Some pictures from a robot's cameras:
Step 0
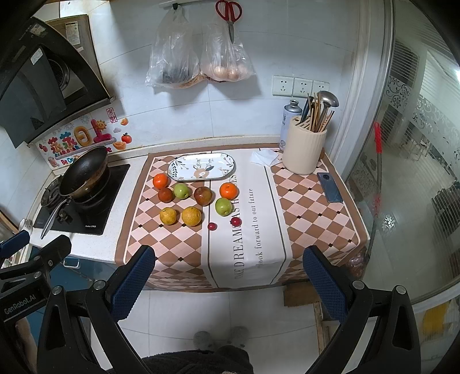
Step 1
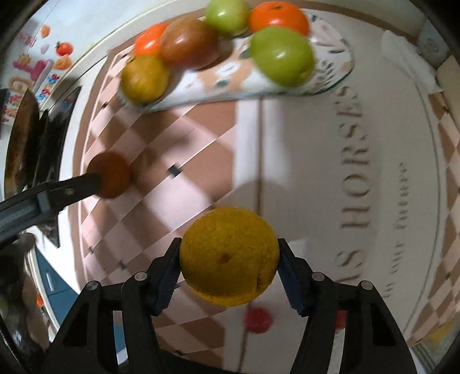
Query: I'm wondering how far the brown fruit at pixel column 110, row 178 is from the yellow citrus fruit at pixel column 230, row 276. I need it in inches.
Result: Best guess: 6.0 inches.
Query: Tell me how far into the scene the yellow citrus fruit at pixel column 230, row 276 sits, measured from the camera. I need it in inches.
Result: Estimated at 3.1 inches.
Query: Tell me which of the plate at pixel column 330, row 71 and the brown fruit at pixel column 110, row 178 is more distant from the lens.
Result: The brown fruit lies farther out.
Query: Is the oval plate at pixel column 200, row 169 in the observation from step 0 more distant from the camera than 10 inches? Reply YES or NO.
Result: YES
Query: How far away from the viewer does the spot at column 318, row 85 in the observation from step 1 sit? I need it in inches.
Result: It's about 4.6 inches away.
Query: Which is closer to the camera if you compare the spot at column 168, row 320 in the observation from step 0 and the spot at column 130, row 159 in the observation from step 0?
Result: The spot at column 130, row 159 in the observation from step 0 is nearer.
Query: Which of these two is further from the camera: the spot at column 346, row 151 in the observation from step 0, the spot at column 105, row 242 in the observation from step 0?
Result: The spot at column 346, row 151 in the observation from step 0 is the farther one.
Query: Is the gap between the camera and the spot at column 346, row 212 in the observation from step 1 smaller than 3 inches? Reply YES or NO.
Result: NO
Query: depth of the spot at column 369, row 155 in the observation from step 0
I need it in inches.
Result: Around 24.5 inches.
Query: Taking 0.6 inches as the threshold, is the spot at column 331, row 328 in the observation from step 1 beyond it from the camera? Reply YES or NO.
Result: YES
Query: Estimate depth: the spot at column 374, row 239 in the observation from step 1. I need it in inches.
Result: The depth is 4.7 inches.
